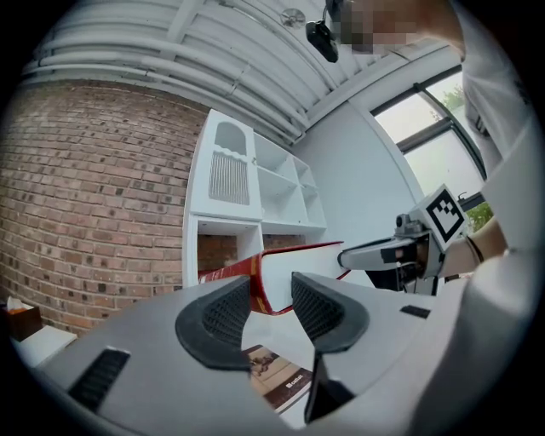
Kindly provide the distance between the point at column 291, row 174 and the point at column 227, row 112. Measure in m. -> about 1.019 m
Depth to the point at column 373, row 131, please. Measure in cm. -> about 98.1 cm
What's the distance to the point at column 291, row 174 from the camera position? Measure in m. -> about 0.976 m
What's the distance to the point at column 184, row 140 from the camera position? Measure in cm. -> about 73.1 cm
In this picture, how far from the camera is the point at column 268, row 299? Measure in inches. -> about 4.3 in
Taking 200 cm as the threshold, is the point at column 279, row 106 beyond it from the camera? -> no
